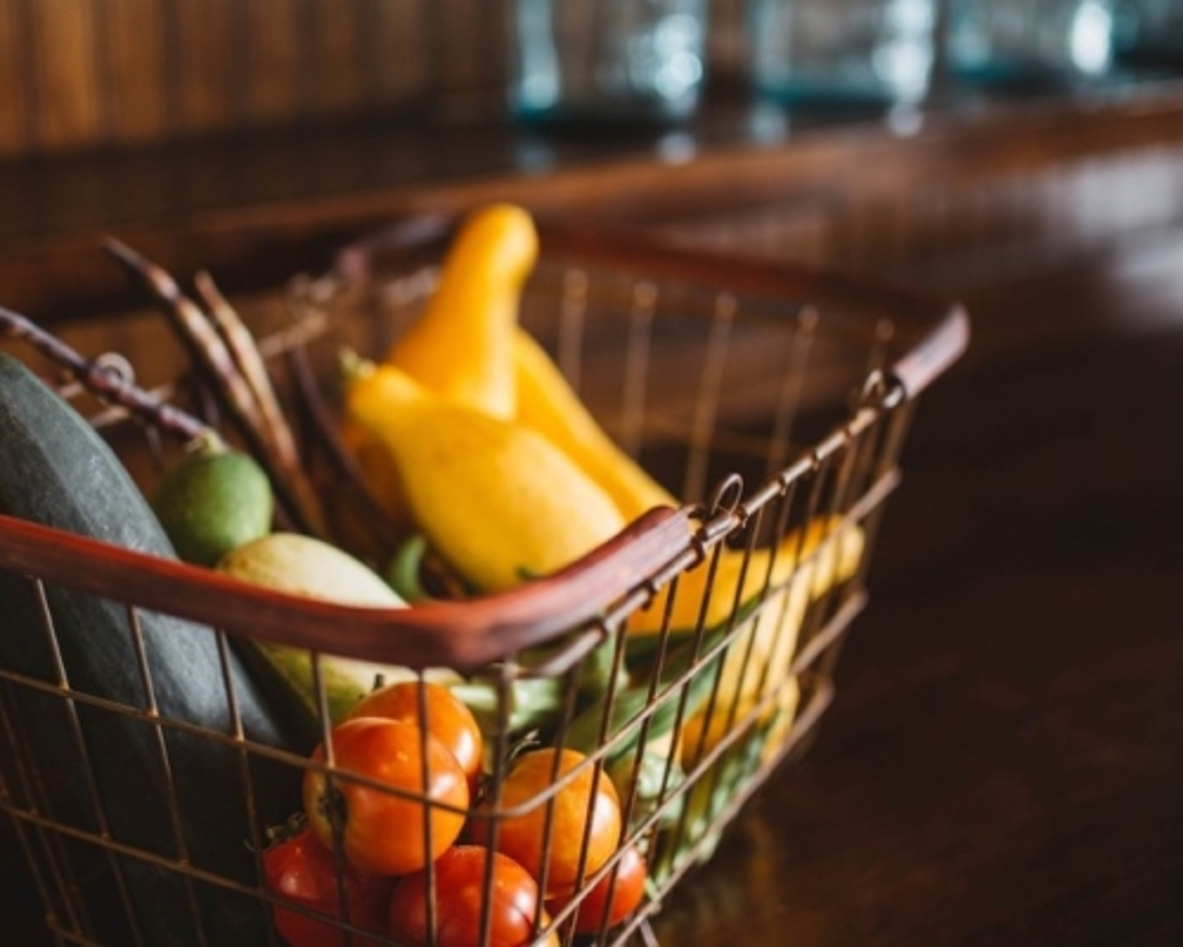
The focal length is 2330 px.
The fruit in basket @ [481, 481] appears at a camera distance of 1.086 metres.
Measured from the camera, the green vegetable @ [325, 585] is 0.967 metres away.
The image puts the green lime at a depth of 0.979 metres.
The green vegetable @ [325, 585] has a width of 0.066 metres.
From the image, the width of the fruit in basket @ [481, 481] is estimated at 0.070 metres.
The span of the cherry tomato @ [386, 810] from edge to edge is 0.058 metres.
